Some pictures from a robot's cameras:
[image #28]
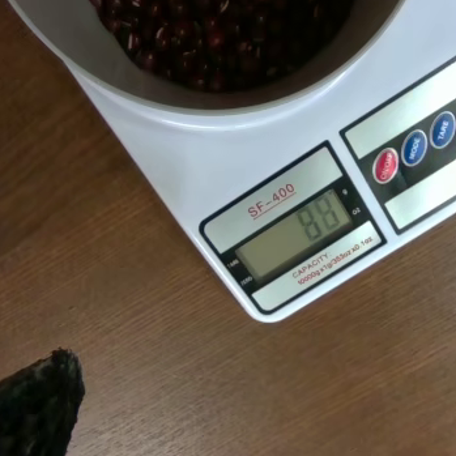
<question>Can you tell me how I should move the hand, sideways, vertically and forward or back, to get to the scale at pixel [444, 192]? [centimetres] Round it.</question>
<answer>Right 7 centimeters, up 0 centimeters, forward 11 centimeters.</answer>
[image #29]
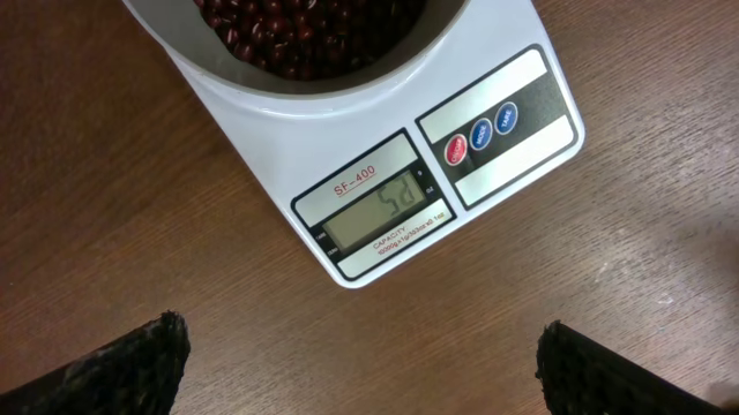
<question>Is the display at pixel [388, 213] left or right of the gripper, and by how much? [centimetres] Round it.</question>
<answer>Right 1 centimeter.</answer>
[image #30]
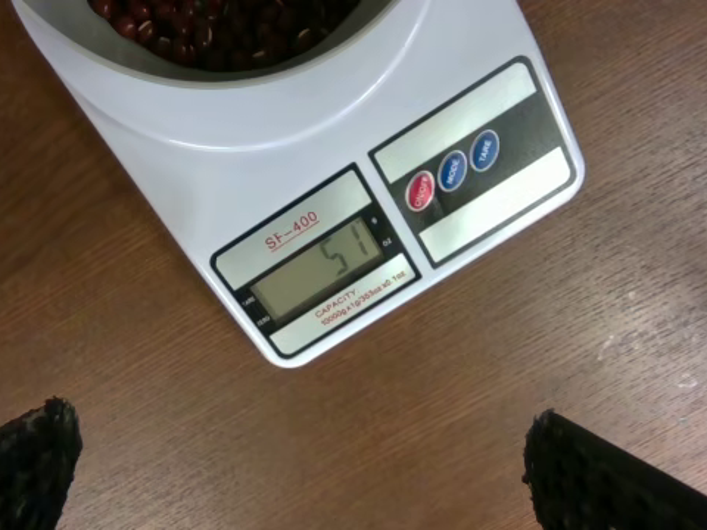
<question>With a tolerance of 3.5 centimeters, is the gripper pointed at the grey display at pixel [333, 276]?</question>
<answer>Yep.</answer>
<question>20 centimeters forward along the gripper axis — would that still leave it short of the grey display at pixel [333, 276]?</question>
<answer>Nope.</answer>
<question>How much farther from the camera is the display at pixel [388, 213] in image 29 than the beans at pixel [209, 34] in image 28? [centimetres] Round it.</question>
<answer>5 centimeters.</answer>
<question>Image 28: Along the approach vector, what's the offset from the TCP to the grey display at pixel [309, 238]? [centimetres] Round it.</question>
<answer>About 10 centimeters.</answer>
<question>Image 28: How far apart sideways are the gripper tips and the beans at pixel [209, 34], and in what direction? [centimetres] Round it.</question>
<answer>Left 3 centimeters.</answer>
